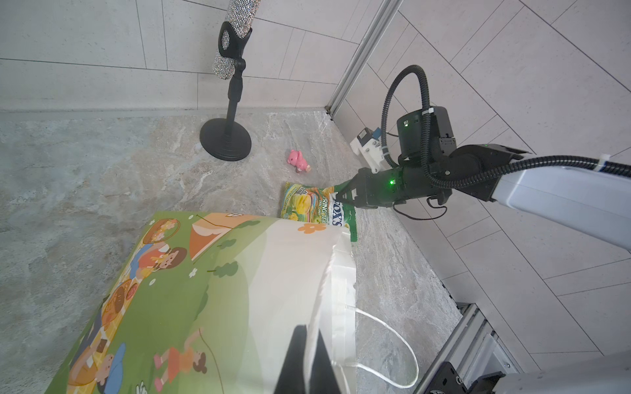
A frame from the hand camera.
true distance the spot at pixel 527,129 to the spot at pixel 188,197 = 690 millimeters
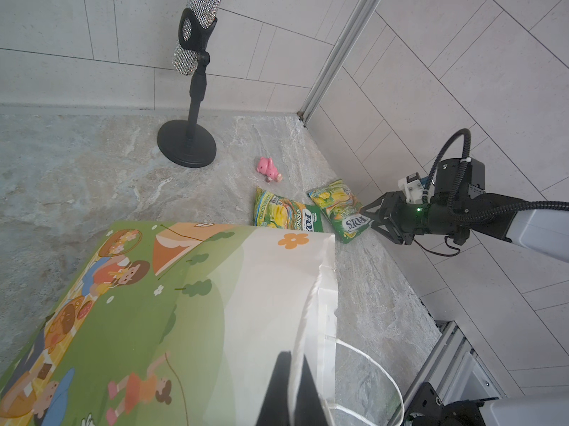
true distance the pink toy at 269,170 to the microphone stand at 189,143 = 178 millimeters
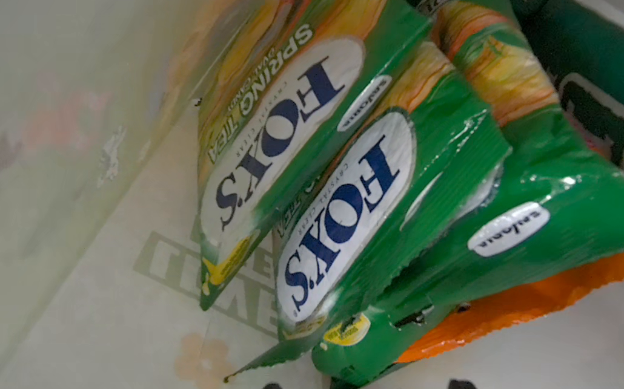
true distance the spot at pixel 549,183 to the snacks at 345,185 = 67 millimeters
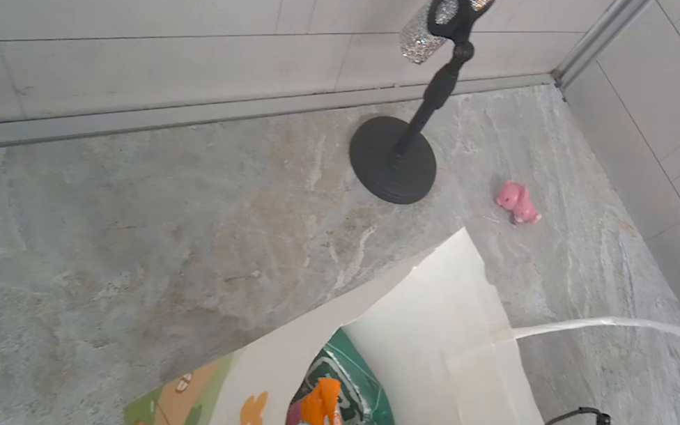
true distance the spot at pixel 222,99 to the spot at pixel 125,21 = 129 millimeters
